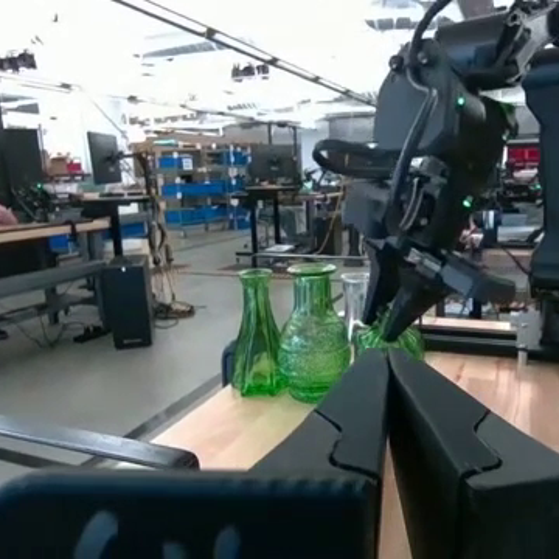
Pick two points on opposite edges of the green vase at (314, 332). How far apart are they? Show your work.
Actual size ≈ 6.5 cm
Endpoints: (281, 332), (345, 332)
Size in the image = 345 − 281 = 64 px
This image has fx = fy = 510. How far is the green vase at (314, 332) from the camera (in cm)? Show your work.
Distance = focal length × actual size / size in the image = 510 × 6.5 / 64 = 51.8 cm
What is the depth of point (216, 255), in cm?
556.7
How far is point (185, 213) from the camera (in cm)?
537.1
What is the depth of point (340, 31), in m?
4.967
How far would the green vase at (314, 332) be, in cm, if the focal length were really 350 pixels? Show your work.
Distance = focal length × actual size / size in the image = 350 × 6.5 / 64 = 35.5 cm
